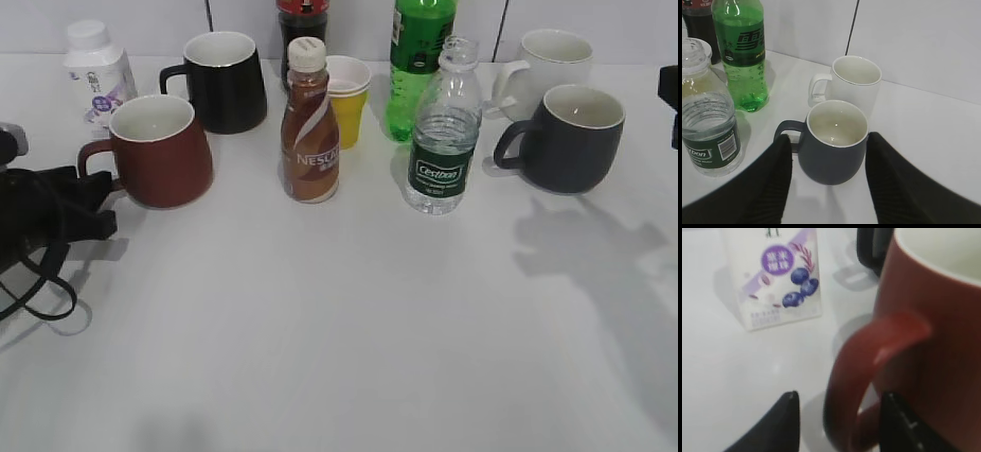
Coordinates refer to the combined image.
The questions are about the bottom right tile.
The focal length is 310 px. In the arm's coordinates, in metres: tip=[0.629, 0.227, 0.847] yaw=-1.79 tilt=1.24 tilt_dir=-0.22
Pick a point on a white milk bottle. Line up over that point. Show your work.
White milk bottle: at (772, 260)
Going straight down, the gripper lands at: (837, 411)
Gap right in the picture ≈ -0.038 m
Gap up in the picture ≈ 0.092 m
Picture right, in the arm's axes = (cos(yaw), sin(yaw)) = (cos(-1.79), sin(-1.79)) = (-0.217, -0.976)
Picture up, in the arm's axes = (-sin(yaw), cos(yaw)) = (0.976, -0.217)
Move = gap right · picture right + gap up · picture up = -0.038 · (-0.217, -0.976) + 0.092 · (0.976, -0.217) = (0.098, 0.017) m
New position = tip + move = (0.629, 0.227) + (0.098, 0.017) = (0.727, 0.244) m
Length of the move = √(0.098² + 0.017²) = 0.099 m
Lined up already (within 0.02 m)? 0.099 ≥ 0.02, so no
